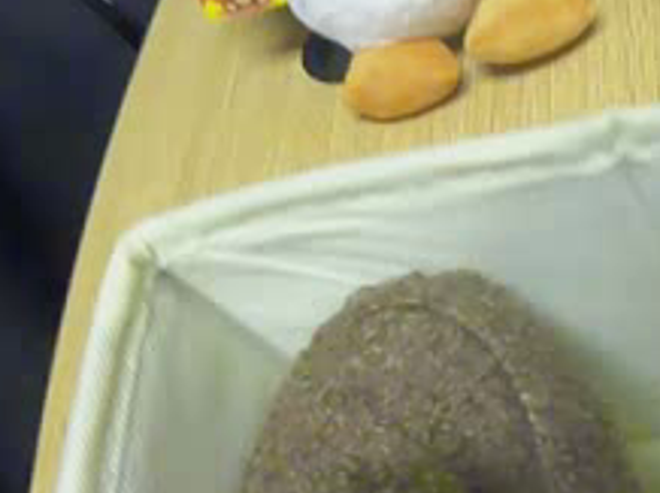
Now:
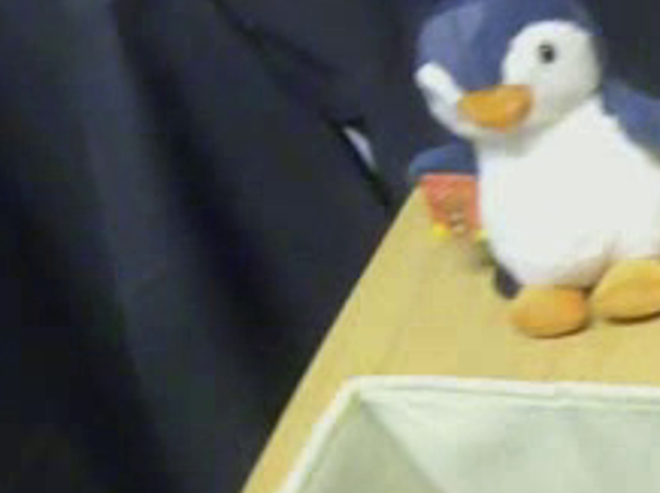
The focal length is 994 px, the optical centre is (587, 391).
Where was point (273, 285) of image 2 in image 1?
[23, 185]
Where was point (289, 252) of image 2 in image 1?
[26, 134]
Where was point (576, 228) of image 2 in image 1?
out of view
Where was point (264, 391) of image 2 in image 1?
[41, 310]
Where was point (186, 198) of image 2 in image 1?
out of view
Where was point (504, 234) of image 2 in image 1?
out of view
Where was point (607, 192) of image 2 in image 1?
out of view
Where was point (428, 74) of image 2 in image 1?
out of view
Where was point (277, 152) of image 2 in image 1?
out of view
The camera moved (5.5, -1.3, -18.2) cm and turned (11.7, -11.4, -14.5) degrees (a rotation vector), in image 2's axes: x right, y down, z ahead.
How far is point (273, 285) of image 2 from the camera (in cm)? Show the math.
In image 1: (23, 185)
Lens distortion: too large to triangulate
Depth by eye ≈ 97.0 cm
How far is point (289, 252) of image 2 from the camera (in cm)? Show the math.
In image 1: (26, 134)
Lens distortion: too large to triangulate
Depth by eye ≈ 95.4 cm
